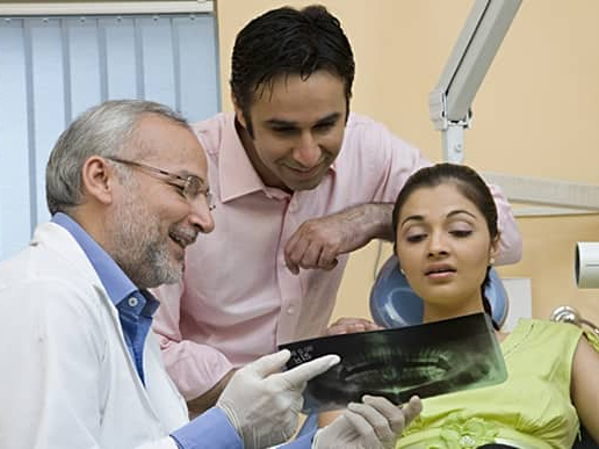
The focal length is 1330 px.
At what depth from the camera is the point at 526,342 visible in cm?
214

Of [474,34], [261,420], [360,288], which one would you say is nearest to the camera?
[261,420]

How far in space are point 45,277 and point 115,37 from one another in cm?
220

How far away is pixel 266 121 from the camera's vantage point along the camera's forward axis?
2.06 meters

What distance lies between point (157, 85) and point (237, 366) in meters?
1.46

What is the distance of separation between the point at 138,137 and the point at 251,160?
1.53 feet

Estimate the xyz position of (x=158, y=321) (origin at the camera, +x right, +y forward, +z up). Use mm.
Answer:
(-237, 2248, -164)

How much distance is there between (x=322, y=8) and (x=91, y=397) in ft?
3.01

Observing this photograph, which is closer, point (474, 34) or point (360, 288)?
point (474, 34)

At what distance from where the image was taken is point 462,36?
8.62 feet

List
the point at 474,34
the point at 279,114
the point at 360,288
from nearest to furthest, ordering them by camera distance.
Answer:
1. the point at 279,114
2. the point at 474,34
3. the point at 360,288

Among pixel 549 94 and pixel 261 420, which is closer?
pixel 261 420

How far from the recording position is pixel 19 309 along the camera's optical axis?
59.3 inches

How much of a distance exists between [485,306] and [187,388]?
1.69ft

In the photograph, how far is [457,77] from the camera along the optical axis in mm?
2648

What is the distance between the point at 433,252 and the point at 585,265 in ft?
3.23

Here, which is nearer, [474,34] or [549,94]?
[474,34]

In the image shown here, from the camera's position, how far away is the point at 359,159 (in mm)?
2346

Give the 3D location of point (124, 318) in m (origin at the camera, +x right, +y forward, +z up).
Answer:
(-0.23, 1.79, -0.13)

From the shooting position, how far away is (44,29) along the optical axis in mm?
3655

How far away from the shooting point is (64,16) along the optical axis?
12.0 ft

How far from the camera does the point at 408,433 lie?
2.04 metres

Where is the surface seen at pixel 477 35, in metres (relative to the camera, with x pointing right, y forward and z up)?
(0.35, 2.60, 0.37)
